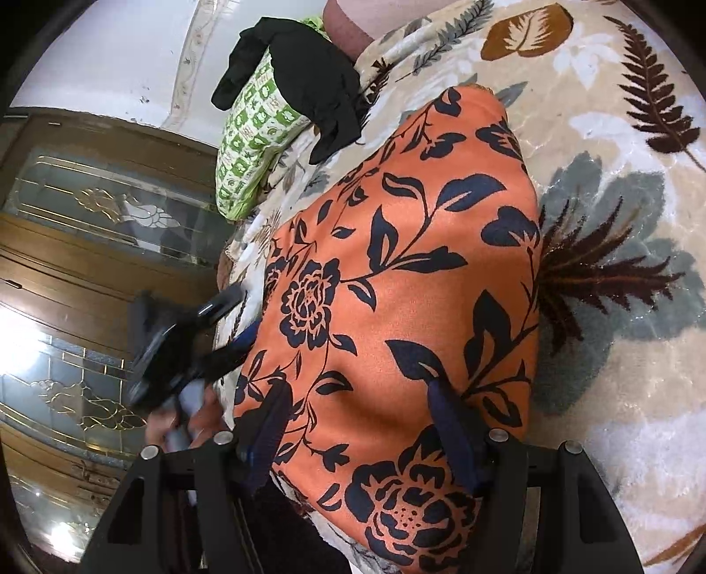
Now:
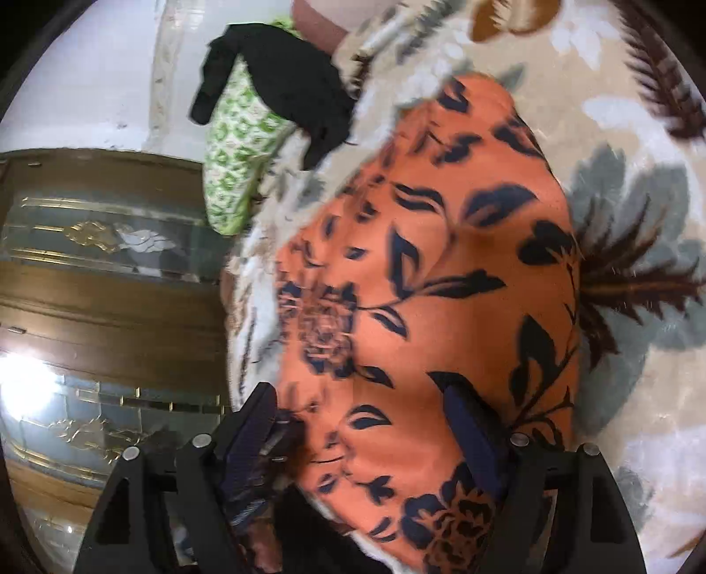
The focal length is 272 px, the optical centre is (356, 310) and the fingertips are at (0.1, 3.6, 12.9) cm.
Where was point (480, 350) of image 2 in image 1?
[439, 321]
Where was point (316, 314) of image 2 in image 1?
[300, 287]
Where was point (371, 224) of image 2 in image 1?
[360, 208]
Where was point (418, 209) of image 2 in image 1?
[401, 195]
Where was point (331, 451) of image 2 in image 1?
[296, 421]
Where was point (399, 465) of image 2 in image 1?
[360, 432]
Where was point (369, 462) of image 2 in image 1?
[330, 429]
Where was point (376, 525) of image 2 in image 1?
[325, 493]
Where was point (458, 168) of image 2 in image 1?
[441, 161]
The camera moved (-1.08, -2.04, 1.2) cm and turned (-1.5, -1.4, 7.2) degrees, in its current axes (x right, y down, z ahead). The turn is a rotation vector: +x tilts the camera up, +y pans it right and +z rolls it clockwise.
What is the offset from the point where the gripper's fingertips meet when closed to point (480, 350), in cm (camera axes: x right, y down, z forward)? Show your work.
In image 1: (439, 321)
Lens distortion: too large to triangulate
Depth ~ 9.9 cm
Right of the camera ~ 5.0 cm
Down from the camera ~ 1.6 cm
Offset = (right, down, depth) - fingertips = (5.0, 1.6, 9.9) - (0.1, 3.6, 12.9) = (4.9, -2.0, -3.0) cm
Between the fingers? no
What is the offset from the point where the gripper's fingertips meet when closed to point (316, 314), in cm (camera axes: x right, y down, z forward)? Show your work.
In image 1: (300, 287)
Lens distortion: small
With the camera's turn undone = (300, 287) rotated by (1.5, 1.4, -7.2) degrees = (304, 287)
Parallax in y = 287 - 314 = -27 px
Pixels from centre = 287 - 310 = -23 px
Depth = (focal length * move down - pixels from centre * move ahead) / parallax = (272 * (-2.04) - (-23) * 1.2) / (-27) = (-554.88 - (-27.6)) / (-27) = -527.28 / (-27) = 19.5 cm
Right of the camera = (x - centre x) * depth / focal length = (316 - 356) * 19.5 / 272 = -2.9 cm
Down from the camera = (y - centre y) * depth / focal length = (314 - 310) * 19.5 / 272 = 0.3 cm
Offset = (right, down, depth) - fingertips = (-2.9, 0.3, 19.5) - (0.1, 3.6, 12.9) = (-3.0, -3.3, 6.6) cm
Between the fingers? no
